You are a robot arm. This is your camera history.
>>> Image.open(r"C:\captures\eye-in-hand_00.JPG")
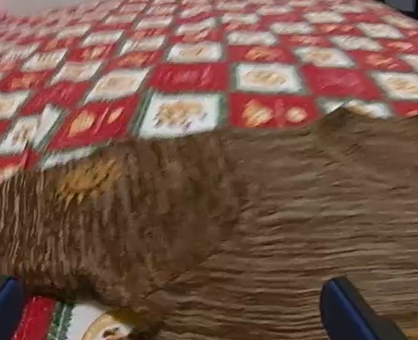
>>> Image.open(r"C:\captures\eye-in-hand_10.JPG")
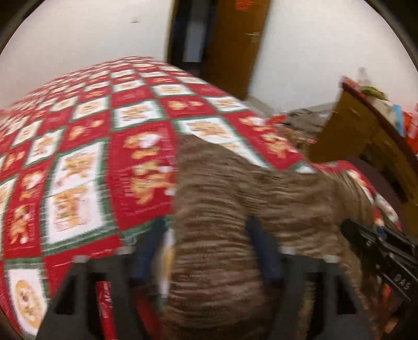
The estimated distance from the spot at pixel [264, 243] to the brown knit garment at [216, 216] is 4 cm.
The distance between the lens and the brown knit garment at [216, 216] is 12 cm.
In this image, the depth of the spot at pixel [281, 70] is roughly 139 cm.
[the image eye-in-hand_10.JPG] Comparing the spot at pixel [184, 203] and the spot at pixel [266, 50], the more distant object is the spot at pixel [266, 50].
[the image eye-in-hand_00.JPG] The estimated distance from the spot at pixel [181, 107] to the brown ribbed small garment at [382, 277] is 24 cm.
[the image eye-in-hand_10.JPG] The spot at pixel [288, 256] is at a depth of 8 cm.
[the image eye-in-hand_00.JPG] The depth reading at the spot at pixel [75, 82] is 44 cm.
